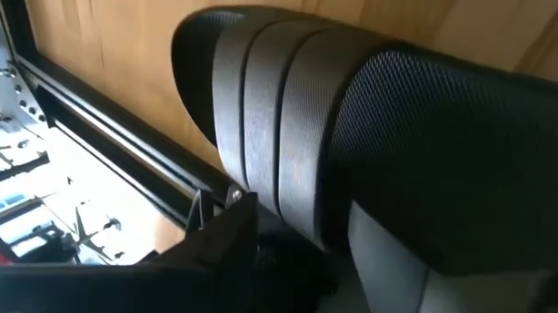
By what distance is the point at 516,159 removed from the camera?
0.091 metres

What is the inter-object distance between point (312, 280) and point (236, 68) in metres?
0.131

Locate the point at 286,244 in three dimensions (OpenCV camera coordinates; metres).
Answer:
(0.005, 0.057, 0.191)

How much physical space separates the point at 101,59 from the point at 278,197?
24.3cm

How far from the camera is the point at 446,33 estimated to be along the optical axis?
12.3cm

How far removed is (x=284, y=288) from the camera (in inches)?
6.65

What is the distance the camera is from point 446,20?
0.399ft

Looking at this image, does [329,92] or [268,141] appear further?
[268,141]

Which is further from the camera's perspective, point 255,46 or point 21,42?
point 21,42

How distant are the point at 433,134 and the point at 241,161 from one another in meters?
0.081

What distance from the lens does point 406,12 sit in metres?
0.128

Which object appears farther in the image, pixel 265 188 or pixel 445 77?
pixel 265 188

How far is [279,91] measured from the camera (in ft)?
0.353

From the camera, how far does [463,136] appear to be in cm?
9.3

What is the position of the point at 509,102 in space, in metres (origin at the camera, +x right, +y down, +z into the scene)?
(0.068, -0.016, 0.086)

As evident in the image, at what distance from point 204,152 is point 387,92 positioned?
18.1 centimetres

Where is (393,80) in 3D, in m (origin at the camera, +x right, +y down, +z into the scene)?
(0.036, -0.024, 0.093)

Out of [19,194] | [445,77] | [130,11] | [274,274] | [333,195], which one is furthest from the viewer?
[19,194]

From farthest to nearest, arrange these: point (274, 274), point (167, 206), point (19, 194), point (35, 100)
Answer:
point (19, 194), point (35, 100), point (167, 206), point (274, 274)

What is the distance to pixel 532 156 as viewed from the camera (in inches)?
3.48

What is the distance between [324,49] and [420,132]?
0.042 m

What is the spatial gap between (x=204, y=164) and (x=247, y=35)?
6.04 inches

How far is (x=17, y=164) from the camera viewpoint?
2804 millimetres
